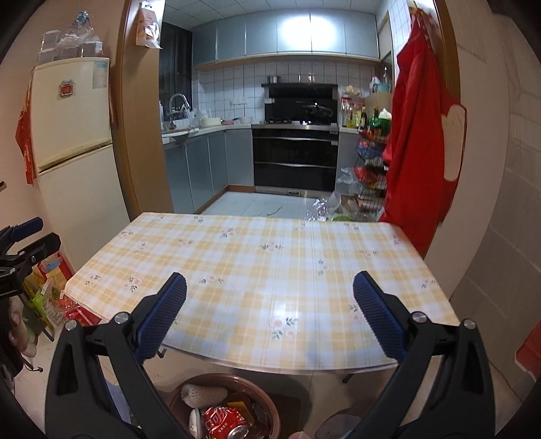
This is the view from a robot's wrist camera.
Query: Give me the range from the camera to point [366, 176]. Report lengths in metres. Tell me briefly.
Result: Close to 1.47 metres.
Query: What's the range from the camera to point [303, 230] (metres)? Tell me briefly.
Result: Somewhere near 0.76 metres.
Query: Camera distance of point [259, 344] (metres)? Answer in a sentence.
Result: The camera is 0.37 metres from point [259, 344].
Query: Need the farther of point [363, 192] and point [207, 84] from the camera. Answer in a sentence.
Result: Point [207, 84] is the more distant one.
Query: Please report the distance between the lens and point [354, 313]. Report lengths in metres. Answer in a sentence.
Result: The depth is 0.42 metres.
